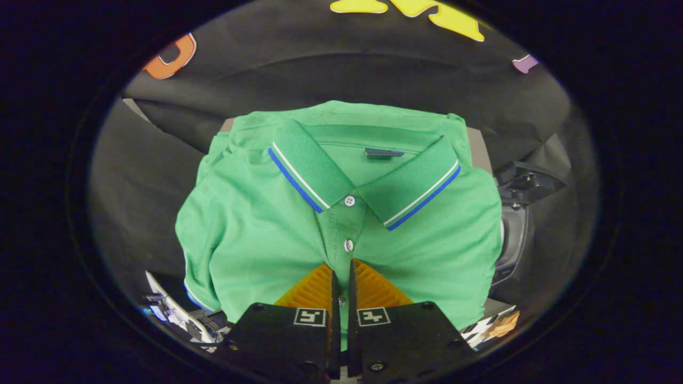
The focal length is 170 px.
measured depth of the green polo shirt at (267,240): 5.5 inches.
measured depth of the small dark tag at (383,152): 6.1 inches.
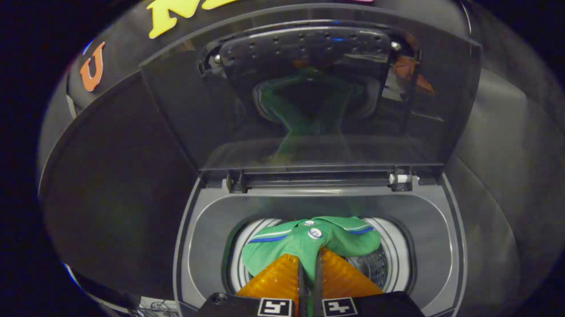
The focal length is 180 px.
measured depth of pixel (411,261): 6.2 inches.
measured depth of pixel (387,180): 7.9 inches.
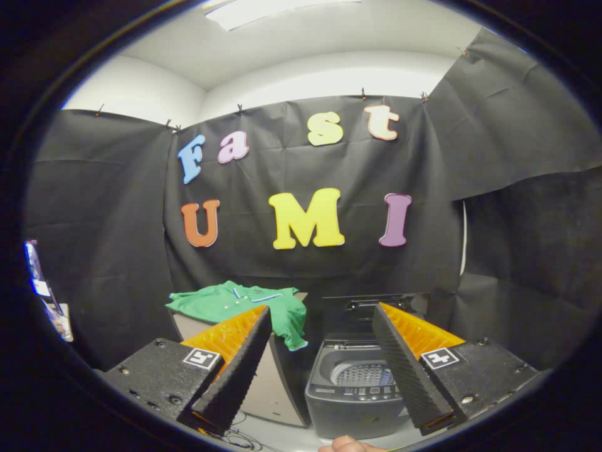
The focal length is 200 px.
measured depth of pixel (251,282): 42.1 inches.
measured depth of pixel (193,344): 3.2 inches.
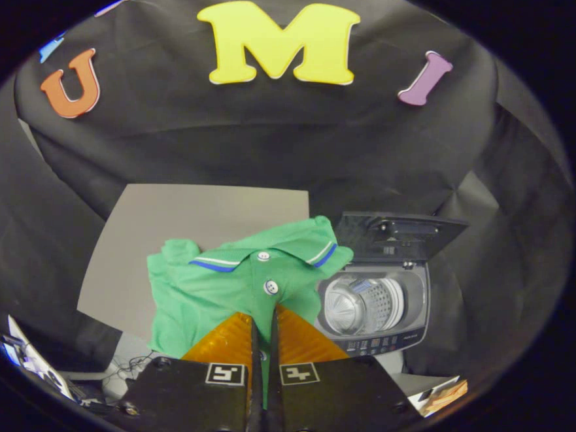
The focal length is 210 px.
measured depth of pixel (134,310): 7.6 inches.
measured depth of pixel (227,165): 27.3 inches.
